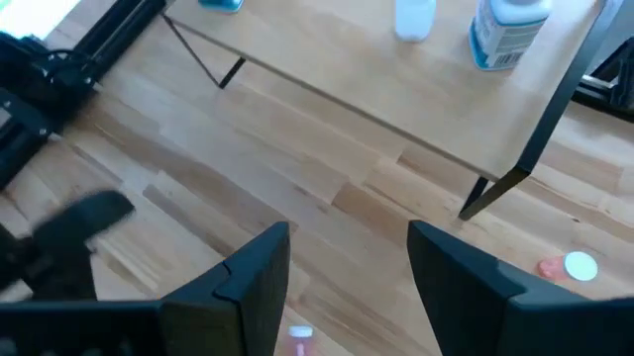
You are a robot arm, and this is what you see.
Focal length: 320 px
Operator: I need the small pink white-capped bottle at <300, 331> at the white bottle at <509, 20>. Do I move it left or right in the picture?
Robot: Right.
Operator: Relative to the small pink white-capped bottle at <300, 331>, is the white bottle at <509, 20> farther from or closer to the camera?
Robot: Closer.
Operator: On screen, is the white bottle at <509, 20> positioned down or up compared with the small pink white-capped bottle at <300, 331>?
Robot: Up.
